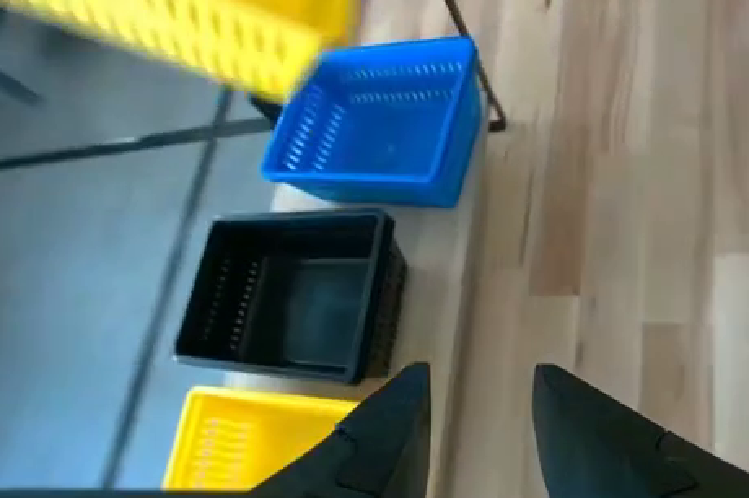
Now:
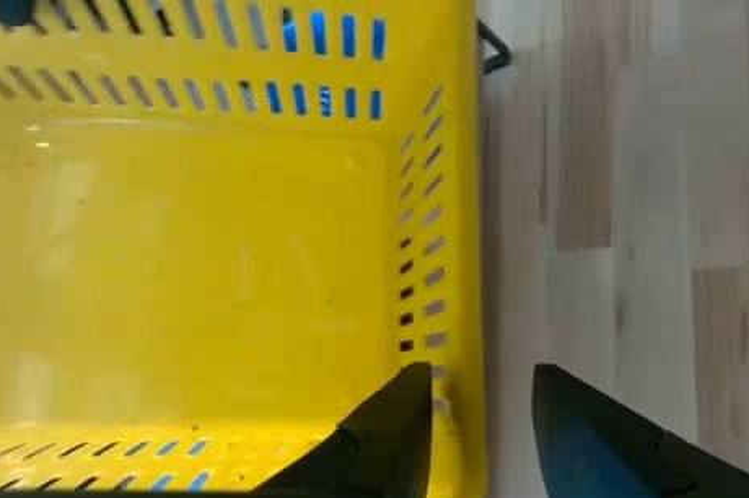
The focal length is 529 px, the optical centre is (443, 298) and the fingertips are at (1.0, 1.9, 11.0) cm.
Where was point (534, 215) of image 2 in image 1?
[513, 260]
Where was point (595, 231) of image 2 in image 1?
[565, 280]
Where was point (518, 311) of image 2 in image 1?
[488, 341]
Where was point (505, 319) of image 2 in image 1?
[475, 347]
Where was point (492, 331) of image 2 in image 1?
[462, 356]
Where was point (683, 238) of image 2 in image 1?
[638, 295]
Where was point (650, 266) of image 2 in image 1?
[608, 315]
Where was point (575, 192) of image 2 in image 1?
[551, 246]
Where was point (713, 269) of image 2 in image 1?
[660, 324]
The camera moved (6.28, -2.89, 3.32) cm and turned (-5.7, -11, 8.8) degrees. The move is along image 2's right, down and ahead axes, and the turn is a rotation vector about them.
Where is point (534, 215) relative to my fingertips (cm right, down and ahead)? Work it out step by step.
Same point in image 1: (513, 260)
Lens distortion: small
Without the rotation = (513, 260) rotated by (5.7, 11, -8.8) degrees = (610, 185)
Shift in x = 610 - 534 = 76 px
Pixels from centre = 610 - 443 = 167 px
Depth = (focal length * move right - pixels from centre * move ahead) / shift = (529 * 6.28 - 167 * 3.32) / 76 = (3322.12 - 554.44) / 76 = 2767.68 / 76 = 36.4 cm
Right of the camera = (x - centre x) * depth / focal length = (534 - 443) * 36.4 / 529 = 6.3 cm
Down from the camera = (y - centre y) * depth / focal length = (215 - 298) * 36.4 / 529 = -5.7 cm
From the fingertips = (right, down, depth) - fingertips = (6.3, -5.7, 36.4) - (1.0, 1.9, 11.0) = (5.3, -7.6, 25.4) cm
Between the fingers? no
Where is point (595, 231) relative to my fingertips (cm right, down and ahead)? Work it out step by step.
Same point in image 1: (565, 280)
Lens distortion: small
Without the rotation = (565, 280) rotated by (5.7, 11, -8.8) degrees = (671, 196)
Shift in x = 671 - 595 = 76 px
Pixels from centre = 671 - 443 = 228 px
Depth = (focal length * move right - pixels from centre * move ahead) / shift = (529 * 6.28 - 228 * 3.32) / 76 = (3322.12 - 756.96) / 76 = 2565.16 / 76 = 33.8 cm
Right of the camera = (x - centre x) * depth / focal length = (595 - 443) * 33.8 / 529 = 9.7 cm
Down from the camera = (y - centre y) * depth / focal length = (231 - 298) * 33.8 / 529 = -4.3 cm
From the fingertips = (right, down, depth) - fingertips = (9.7, -4.3, 33.8) - (1.0, 1.9, 11.0) = (8.7, -6.2, 22.8) cm
Between the fingers? no
